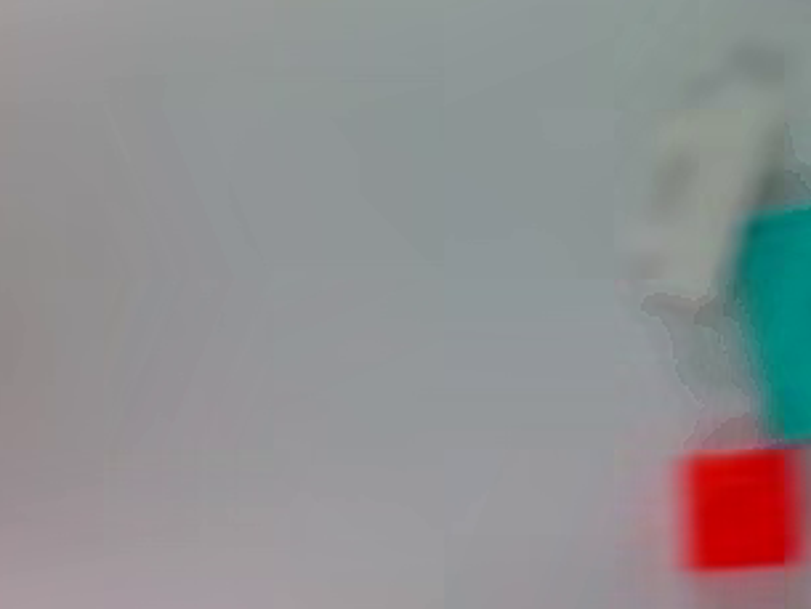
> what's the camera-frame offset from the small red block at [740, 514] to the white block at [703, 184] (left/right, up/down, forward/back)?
left by 0.5 cm / up by 4.6 cm / forward by 0.6 cm
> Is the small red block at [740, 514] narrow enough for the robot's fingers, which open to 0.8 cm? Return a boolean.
false
